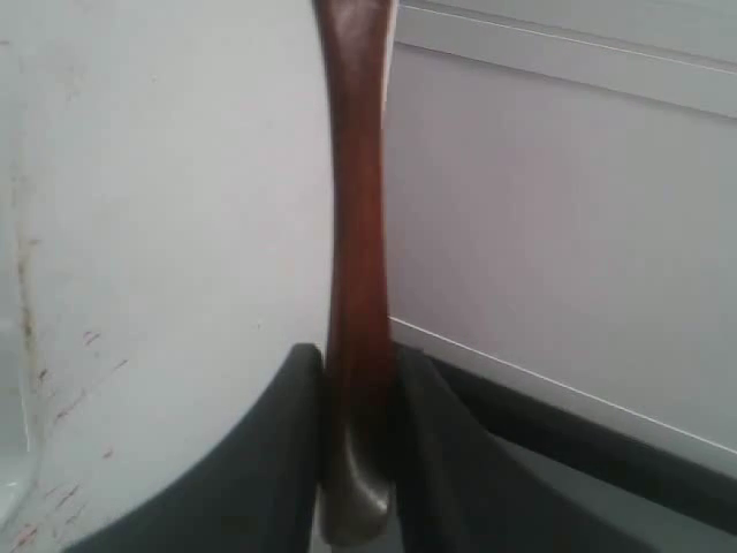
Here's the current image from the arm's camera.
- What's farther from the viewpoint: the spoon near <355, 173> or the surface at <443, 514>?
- The spoon near <355, 173> is more distant.
